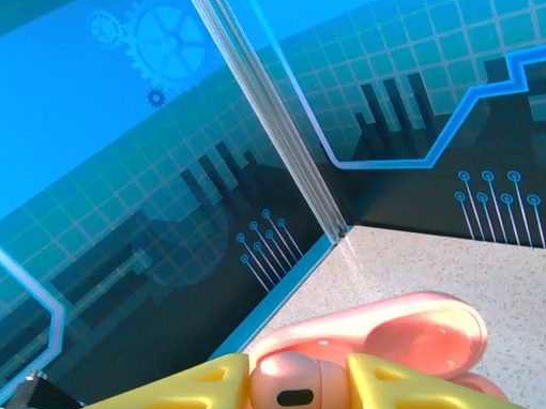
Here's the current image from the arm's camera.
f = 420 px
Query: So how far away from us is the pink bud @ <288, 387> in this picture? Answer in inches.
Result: 3.2 inches.
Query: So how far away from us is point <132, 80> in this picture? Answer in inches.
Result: 27.2 inches.
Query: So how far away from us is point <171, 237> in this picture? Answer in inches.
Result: 29.1 inches.
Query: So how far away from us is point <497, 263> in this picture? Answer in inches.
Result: 24.1 inches.
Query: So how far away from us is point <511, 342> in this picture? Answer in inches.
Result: 19.6 inches.
